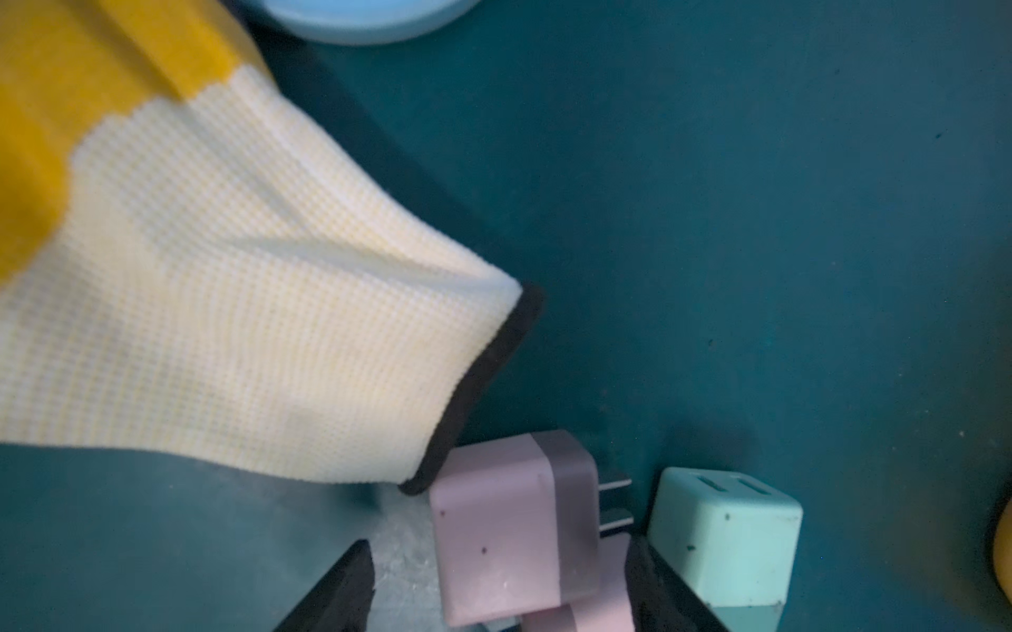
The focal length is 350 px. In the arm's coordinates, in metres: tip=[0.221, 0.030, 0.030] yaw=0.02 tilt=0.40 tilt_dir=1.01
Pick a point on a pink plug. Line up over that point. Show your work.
Pink plug: pixel (504, 525)
Where the gripper would land: (501, 533)
Error right in the picture ~ 0.000 m
Error up in the picture ~ 0.005 m
Picture right, in the arm's axes = (cos(yaw), sin(yaw)) = (cos(0.02), sin(0.02)) = (1.000, 0.020)
Picture up, in the arm's axes = (-sin(yaw), cos(yaw)) = (-0.020, 1.000)
Move = error right * picture right + error up * picture up = 0.000 * (1.000, 0.020) + 0.005 * (-0.020, 1.000) = (0.000, 0.005) m
Target = tip + move = (0.221, 0.030) + (0.000, 0.005) = (0.221, 0.035) m
Length of the move = sqrt(0.000**2 + 0.005**2) = 0.005 m
Lined up already (within 0.02 m)? 0.005 < 0.02, so yes
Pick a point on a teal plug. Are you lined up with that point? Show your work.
Teal plug: pixel (728, 536)
Where the gripper would land: (501, 533)
Error right in the picture ~ 0.072 m
Error up in the picture ~ -0.010 m
Picture right, in the arm's axes = (cos(yaw), sin(yaw)) = (cos(0.02), sin(0.02)) = (1.000, 0.020)
Picture up, in the arm's axes = (-sin(yaw), cos(yaw)) = (-0.020, 1.000)
Move = error right * picture right + error up * picture up = 0.072 * (1.000, 0.020) + (-0.010) * (-0.020, 1.000) = (0.072, -0.009) m
Target = tip + move = (0.221, 0.030) + (0.072, -0.009) = (0.293, 0.021) m
Length of the move = sqrt(0.072**2 + (-0.009)**2) = 0.073 m
Lined up (within 0.02 m)? 0.073 >= 0.02, so no
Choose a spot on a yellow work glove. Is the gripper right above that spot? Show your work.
Yellow work glove: pixel (219, 300)
Where the gripper would land: (501, 533)
Error right in the picture ~ -0.056 m
Error up in the picture ~ 0.060 m
Picture right, in the arm's axes = (cos(yaw), sin(yaw)) = (cos(0.02), sin(0.02)) = (1.000, 0.020)
Picture up, in the arm's axes = (-sin(yaw), cos(yaw)) = (-0.020, 1.000)
Move = error right * picture right + error up * picture up = -0.056 * (1.000, 0.020) + 0.060 * (-0.020, 1.000) = (-0.057, 0.059) m
Target = tip + move = (0.221, 0.030) + (-0.057, 0.059) = (0.164, 0.089) m
Length of the move = sqrt((-0.057)**2 + 0.059**2) = 0.082 m
Lined up (within 0.02 m)? 0.082 >= 0.02, so no
